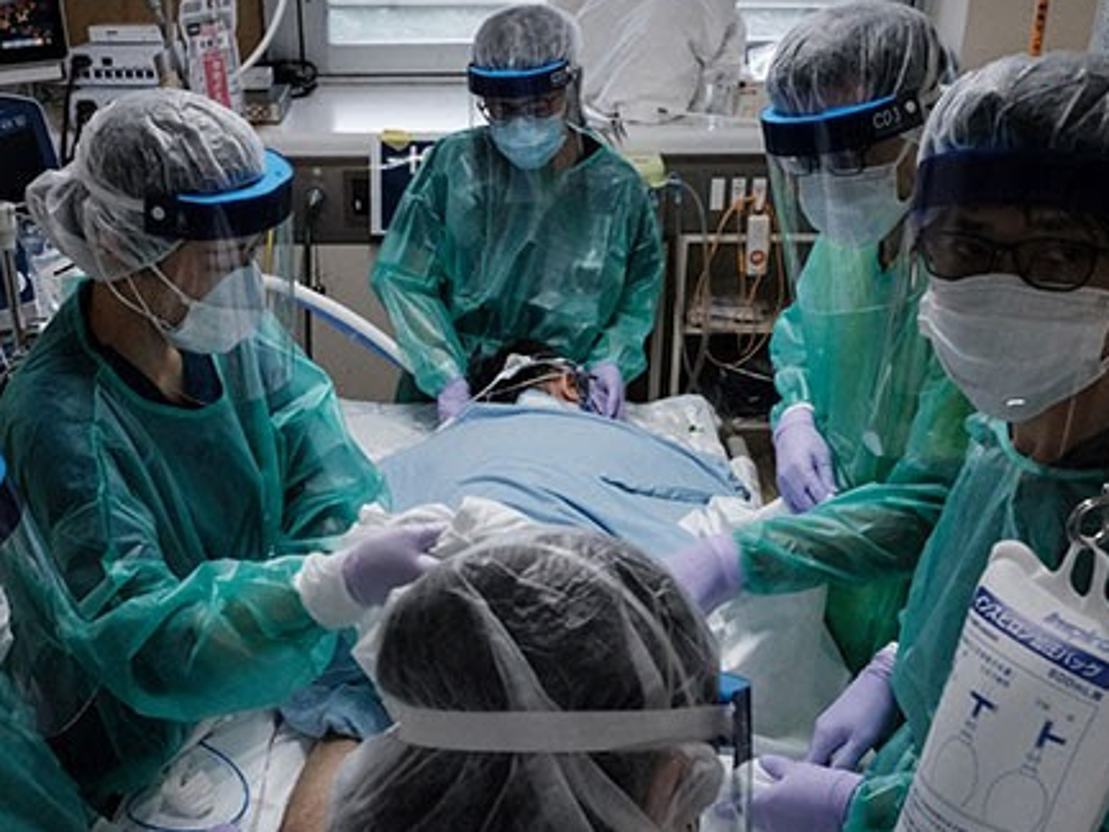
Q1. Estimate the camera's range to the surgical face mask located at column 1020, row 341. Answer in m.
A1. 1.34

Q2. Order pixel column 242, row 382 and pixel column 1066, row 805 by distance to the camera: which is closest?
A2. pixel column 1066, row 805

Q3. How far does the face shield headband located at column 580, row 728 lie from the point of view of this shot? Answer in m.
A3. 0.98

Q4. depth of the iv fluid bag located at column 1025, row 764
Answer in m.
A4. 1.08

